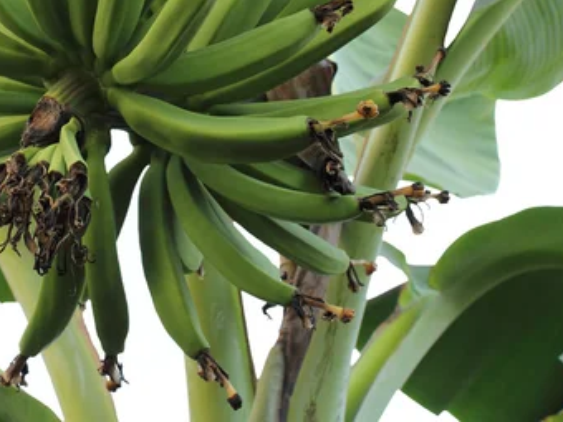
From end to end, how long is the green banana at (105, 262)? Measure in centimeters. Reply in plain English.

The estimated length of the green banana at (105, 262) is 18.0 cm.

